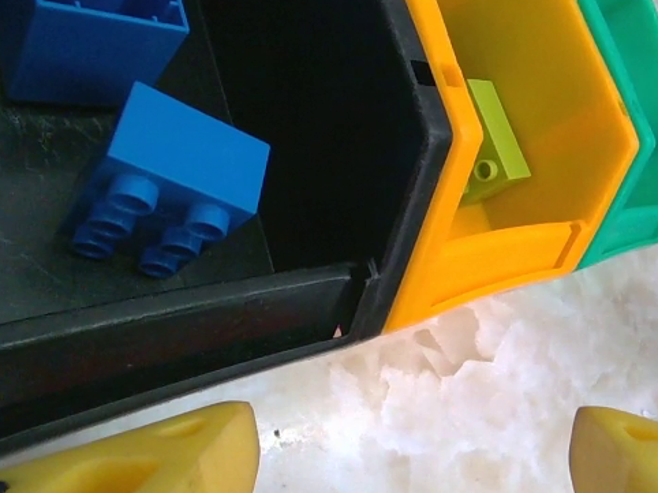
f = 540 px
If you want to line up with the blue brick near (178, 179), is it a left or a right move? left
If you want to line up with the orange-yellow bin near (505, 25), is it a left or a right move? right
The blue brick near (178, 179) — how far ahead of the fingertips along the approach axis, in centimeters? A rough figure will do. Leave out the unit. 4
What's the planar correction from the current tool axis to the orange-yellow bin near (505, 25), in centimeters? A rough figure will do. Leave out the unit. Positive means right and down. (4, -5)
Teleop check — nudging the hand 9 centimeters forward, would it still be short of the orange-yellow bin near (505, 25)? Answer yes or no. Yes.
